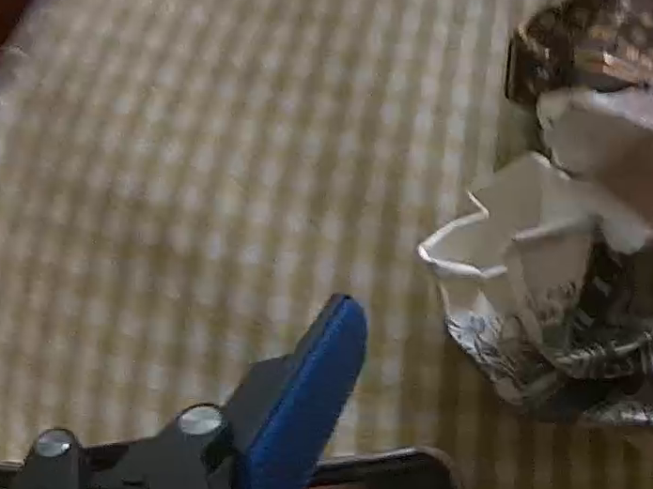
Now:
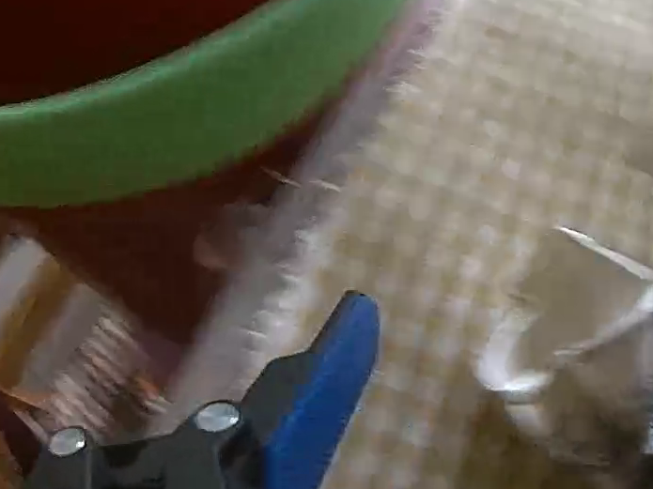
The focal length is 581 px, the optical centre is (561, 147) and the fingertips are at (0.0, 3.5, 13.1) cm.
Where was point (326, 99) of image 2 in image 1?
out of view
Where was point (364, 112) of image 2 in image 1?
out of view
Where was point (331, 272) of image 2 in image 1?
[18, 128]
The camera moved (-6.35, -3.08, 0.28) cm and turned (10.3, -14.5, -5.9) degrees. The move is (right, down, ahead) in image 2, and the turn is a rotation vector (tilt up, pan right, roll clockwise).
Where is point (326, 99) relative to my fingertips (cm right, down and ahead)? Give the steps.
Same point in image 1: out of view, so can't triangulate
Estimated depth ≈ 15.7 cm
Right of the camera ≈ -6.8 cm
Down from the camera ≈ -1.4 cm
From the fingertips = (right, down, depth) - fingertips = (-6.8, -1.4, 15.7) - (0.0, 3.5, 13.1) = (-6.8, -4.9, 2.6) cm
If I closed now, would that point be between the fingertips? no
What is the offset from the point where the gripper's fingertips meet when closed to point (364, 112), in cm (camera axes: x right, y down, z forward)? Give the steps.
Same point in image 1: out of view, so can't triangulate
Estimated depth ≈ 17.7 cm
Right of the camera ≈ -6.3 cm
Down from the camera ≈ -1.1 cm
From the fingertips = (right, down, depth) - fingertips = (-6.3, -1.1, 17.7) - (0.0, 3.5, 13.1) = (-6.3, -4.6, 4.6) cm
If I closed now, would that point be between the fingertips? no
